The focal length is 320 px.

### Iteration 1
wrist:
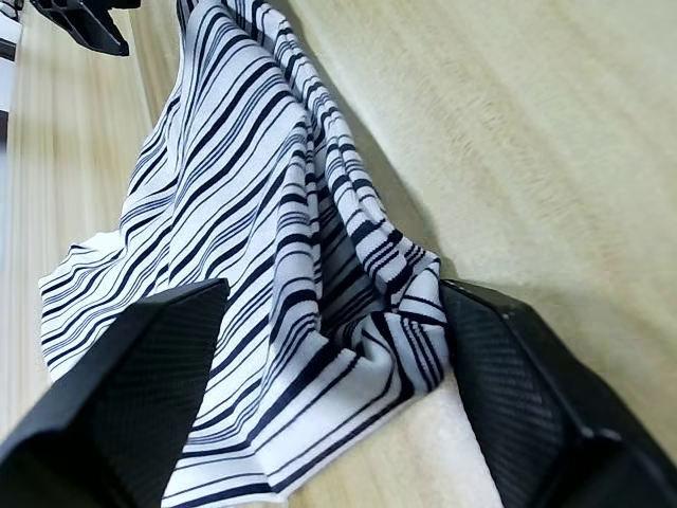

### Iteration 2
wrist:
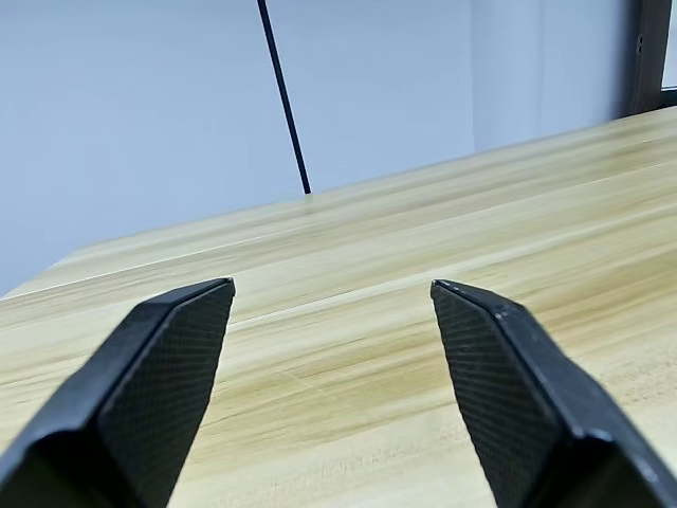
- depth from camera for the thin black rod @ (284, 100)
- 85.0 centimeters
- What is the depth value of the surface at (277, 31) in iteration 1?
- 14.2 centimeters
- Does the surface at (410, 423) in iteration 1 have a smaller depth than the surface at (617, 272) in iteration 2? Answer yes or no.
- yes
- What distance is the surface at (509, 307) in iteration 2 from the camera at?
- 6.9 centimeters
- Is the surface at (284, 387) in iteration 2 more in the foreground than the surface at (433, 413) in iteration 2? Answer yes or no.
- no
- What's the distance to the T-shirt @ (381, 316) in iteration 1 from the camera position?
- 8.9 centimeters
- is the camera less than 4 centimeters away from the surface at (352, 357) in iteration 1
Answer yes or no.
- no
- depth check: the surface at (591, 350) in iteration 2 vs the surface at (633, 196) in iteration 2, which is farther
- the surface at (633, 196) in iteration 2
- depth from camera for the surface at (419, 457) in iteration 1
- 8.8 centimeters
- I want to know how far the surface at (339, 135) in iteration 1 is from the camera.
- 11.6 centimeters
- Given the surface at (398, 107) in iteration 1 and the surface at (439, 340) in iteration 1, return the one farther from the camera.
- the surface at (398, 107) in iteration 1
